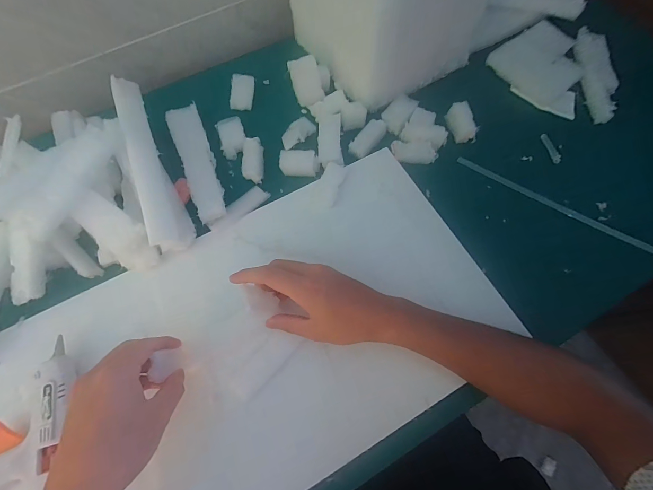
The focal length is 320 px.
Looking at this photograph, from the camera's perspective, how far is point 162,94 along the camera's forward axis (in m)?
0.455

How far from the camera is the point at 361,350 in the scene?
1.163 ft

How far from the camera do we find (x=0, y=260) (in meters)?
0.352

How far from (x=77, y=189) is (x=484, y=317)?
482mm

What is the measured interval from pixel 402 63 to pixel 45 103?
51.6 cm

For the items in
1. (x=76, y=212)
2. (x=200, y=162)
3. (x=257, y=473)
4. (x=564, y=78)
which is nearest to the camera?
(x=257, y=473)

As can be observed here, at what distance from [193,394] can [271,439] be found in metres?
0.095

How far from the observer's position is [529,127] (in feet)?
1.561

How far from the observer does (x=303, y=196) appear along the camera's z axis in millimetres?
415

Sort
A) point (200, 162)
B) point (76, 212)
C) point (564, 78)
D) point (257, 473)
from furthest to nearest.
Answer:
1. point (564, 78)
2. point (200, 162)
3. point (76, 212)
4. point (257, 473)

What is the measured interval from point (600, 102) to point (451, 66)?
0.748ft

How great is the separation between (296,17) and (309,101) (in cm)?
14.0

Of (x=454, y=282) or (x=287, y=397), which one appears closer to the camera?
(x=287, y=397)

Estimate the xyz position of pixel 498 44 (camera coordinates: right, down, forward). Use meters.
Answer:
(0.273, -0.318, 0.502)

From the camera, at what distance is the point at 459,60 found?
0.490 m

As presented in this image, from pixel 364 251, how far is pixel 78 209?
33.1 cm

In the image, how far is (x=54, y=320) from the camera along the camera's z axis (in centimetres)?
36.1

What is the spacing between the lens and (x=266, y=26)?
0.556m

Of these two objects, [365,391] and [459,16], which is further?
[459,16]

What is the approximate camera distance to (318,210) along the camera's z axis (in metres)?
0.410

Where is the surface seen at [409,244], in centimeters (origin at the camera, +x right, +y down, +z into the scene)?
(10.6, 0.0, 40.3)

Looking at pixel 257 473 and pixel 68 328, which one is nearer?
pixel 257 473

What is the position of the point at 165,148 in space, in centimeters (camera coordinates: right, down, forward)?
(-21.5, -12.8, 42.2)
